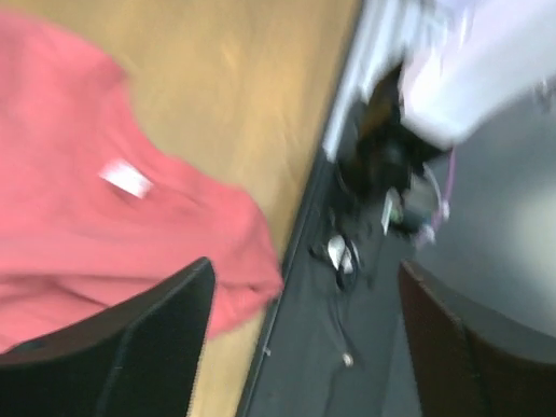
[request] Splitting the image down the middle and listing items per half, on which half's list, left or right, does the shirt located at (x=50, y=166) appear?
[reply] left
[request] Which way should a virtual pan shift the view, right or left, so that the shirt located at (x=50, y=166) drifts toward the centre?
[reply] left
